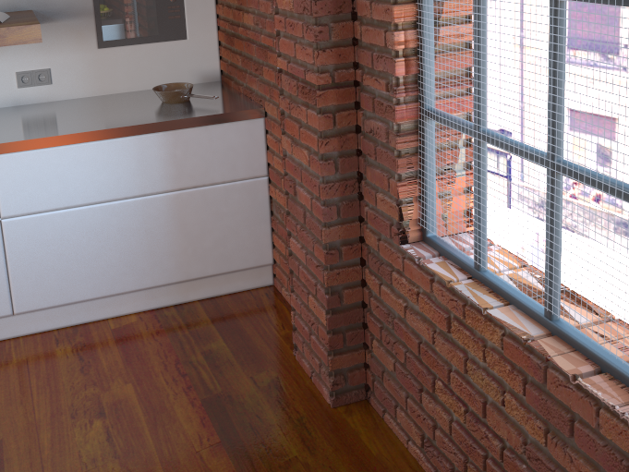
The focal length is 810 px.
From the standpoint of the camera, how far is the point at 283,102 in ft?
9.55

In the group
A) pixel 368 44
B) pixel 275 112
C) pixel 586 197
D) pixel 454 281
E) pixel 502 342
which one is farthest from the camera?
pixel 586 197

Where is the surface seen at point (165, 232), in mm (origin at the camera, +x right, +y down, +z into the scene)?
(-658, -16, 3615)

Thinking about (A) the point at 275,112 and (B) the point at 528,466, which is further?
(A) the point at 275,112

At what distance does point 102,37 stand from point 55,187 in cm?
95

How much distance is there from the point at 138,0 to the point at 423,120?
208 cm

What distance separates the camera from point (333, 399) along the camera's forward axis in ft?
9.88

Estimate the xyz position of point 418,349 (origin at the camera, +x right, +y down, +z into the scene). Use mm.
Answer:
(313, 335, 2577)

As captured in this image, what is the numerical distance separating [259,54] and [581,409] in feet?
7.16

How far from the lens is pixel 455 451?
8.12 feet

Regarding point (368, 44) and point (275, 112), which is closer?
point (368, 44)

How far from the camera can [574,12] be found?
6.01 m

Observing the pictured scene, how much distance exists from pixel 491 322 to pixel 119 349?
71.0 inches

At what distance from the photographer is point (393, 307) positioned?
8.79 feet

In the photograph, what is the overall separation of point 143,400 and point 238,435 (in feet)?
1.40

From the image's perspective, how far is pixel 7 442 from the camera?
288cm

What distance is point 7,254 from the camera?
3.38m

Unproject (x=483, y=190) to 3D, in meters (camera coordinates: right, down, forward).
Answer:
(0.45, -0.12, 2.22)

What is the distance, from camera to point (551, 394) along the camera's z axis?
198cm

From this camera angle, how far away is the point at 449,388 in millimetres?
2458

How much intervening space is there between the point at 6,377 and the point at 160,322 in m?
0.67

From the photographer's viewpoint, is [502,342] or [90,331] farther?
[90,331]

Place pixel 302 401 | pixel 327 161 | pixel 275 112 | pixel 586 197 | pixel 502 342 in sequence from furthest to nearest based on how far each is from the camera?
pixel 586 197
pixel 275 112
pixel 302 401
pixel 327 161
pixel 502 342
